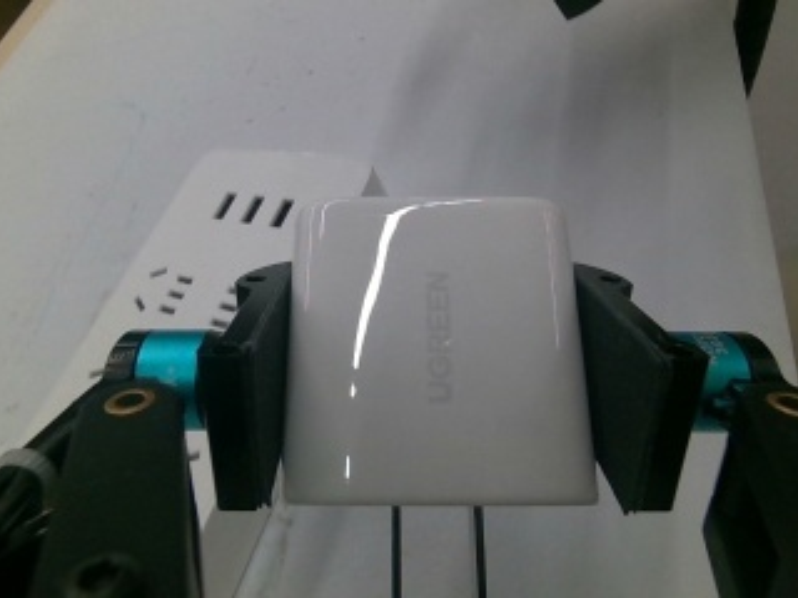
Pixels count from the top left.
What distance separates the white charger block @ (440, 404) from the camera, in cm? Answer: Somewhere near 7.3 centimetres.
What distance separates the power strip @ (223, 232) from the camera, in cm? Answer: Somewhere near 20.6 centimetres.
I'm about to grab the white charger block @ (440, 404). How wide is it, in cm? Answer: About 4.1 centimetres.
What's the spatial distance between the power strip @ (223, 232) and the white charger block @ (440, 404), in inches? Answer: 6.1 inches
